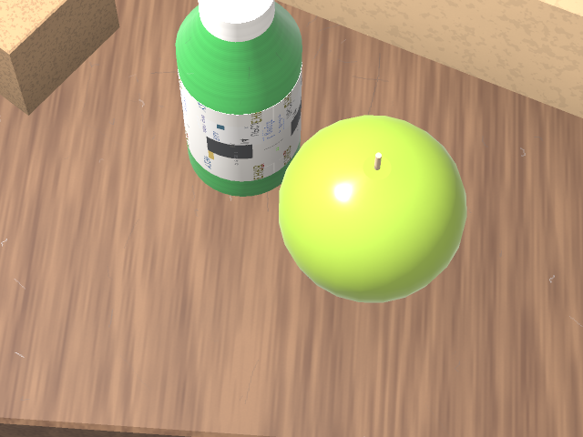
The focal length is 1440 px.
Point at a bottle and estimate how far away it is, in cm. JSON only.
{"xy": [240, 93], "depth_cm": 57.8}
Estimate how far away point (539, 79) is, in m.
0.665
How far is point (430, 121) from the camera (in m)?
0.675
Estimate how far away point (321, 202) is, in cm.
58.1
